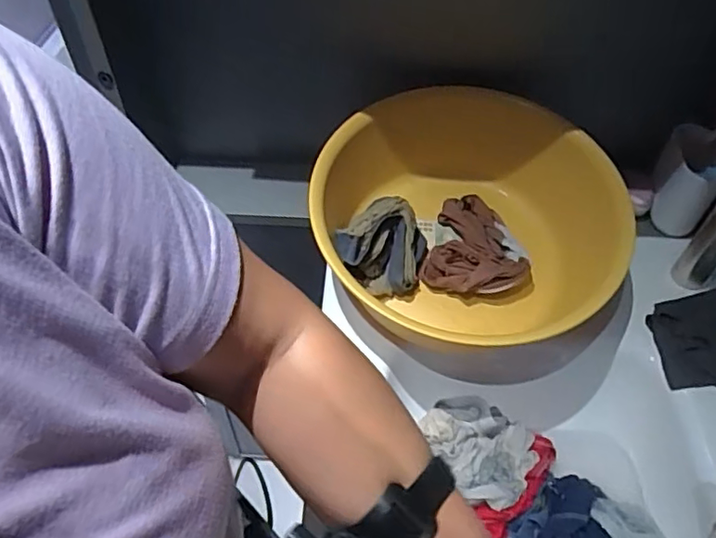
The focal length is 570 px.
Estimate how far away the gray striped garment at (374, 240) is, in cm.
65.9
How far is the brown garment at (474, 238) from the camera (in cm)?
67.8
